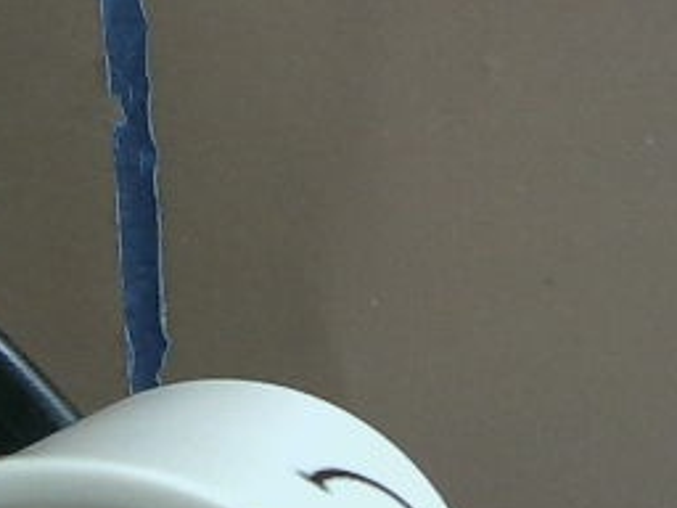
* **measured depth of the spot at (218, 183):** 11 inches
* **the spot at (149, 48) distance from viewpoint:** 11 inches
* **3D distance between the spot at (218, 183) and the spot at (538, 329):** 3 inches
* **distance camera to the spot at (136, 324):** 11 inches
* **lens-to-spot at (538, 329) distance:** 11 inches
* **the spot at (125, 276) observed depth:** 11 inches
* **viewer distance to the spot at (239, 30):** 11 inches
